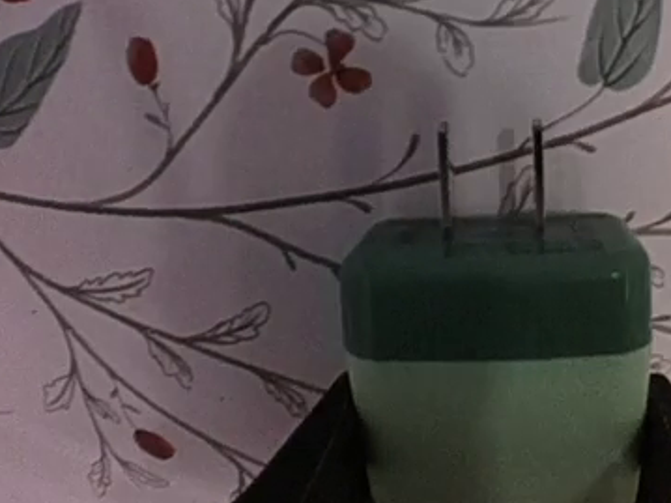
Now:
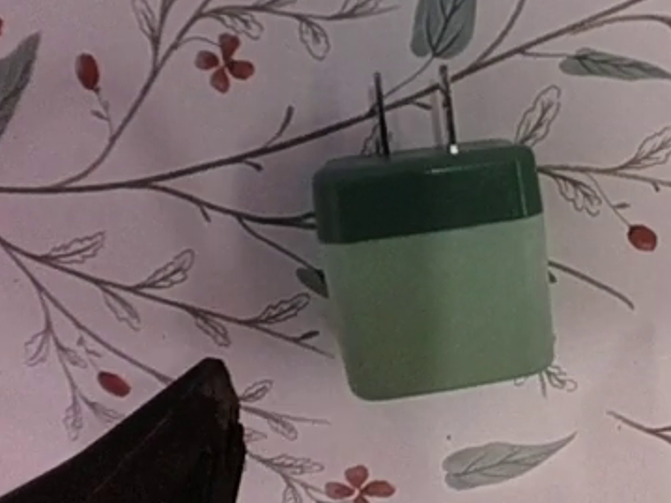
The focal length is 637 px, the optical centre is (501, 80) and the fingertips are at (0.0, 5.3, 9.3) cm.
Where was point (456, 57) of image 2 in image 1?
[632, 89]
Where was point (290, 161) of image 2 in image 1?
[408, 205]
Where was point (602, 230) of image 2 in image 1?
out of view
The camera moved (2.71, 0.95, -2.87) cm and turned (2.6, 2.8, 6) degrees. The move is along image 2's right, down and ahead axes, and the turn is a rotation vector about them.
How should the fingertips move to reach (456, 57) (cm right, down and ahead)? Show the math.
Same point in image 1: (632, 89)
Lens distortion: small
Without the rotation = (632, 89) rotated by (-2.6, -2.8, -6) degrees = (602, 106)
Parallax in x = 602 - 456 = 146 px
Pixels from centre = 602 - 501 = 101 px
Depth = (focal length * move right - pixels from centre * move ahead) / parallax = (637 * 2.71 - 101 * (-2.87)) / 146 = (1726.27 - (-289.87)) / 146 = 2016.14 / 146 = 13.8 cm
Right of the camera = (x - centre x) * depth / focal length = (456 - 501) * 13.8 / 637 = -1.0 cm
Down from the camera = (y - centre y) * depth / focal length = (57 - 80) * 13.8 / 637 = -0.5 cm
From the fingertips = (right, down, depth) - fingertips = (-1.0, -0.5, 13.8) - (0.0, 5.3, 9.3) = (-1.0, -5.8, 4.5) cm
Is that point where the fingertips would close? no
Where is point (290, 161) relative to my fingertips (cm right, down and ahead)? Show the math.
Same point in image 1: (408, 205)
Lens distortion: too large to triangulate
Depth ~ 12.9 cm
Right of the camera ~ -4.5 cm
Down from the camera ~ 1.7 cm
From the fingertips = (right, down, depth) - fingertips = (-4.5, 1.7, 12.9) - (0.0, 5.3, 9.3) = (-4.5, -3.6, 3.6) cm
Is that point where the fingertips would close? no
